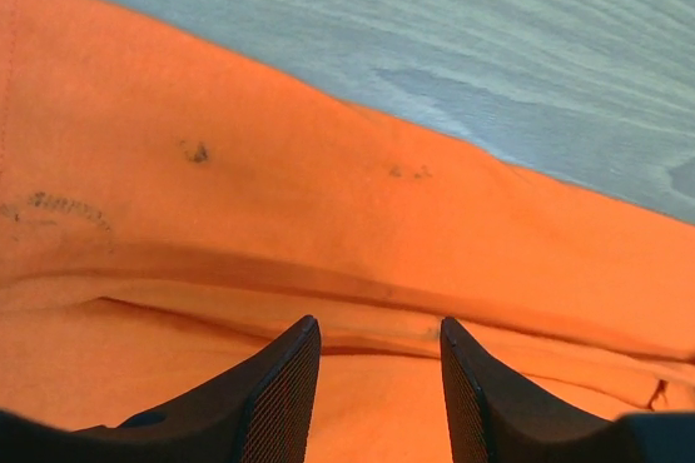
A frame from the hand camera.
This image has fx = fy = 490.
How far left or right should I steer the arm to line up with the orange cloth at pixel <192, 202>? Measure in cm. Return JSON. Positive means right. -> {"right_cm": -7}
What is the depth gap between the gripper fingertips and the orange cloth at pixel <192, 202>, along the approach direction only? Measure in cm. Return JSON. -> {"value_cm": 5}
